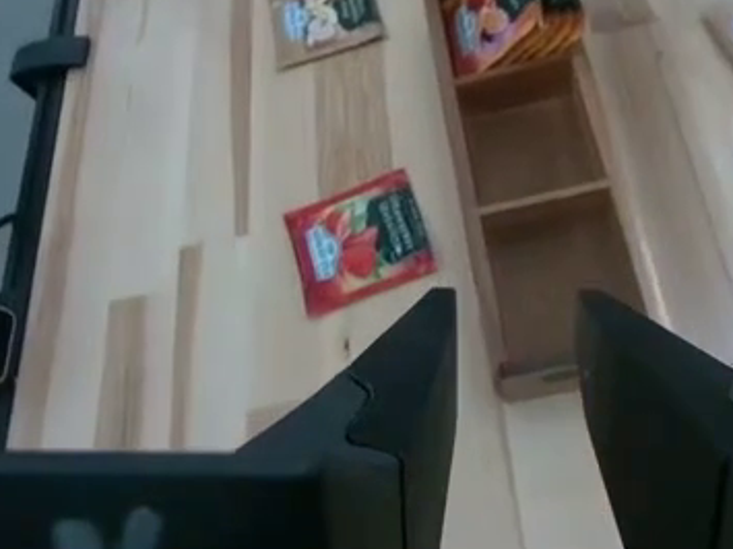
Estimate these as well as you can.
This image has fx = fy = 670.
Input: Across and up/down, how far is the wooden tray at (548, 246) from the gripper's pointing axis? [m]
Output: right 0.039; down 0.091
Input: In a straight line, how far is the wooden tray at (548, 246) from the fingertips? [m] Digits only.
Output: 0.242
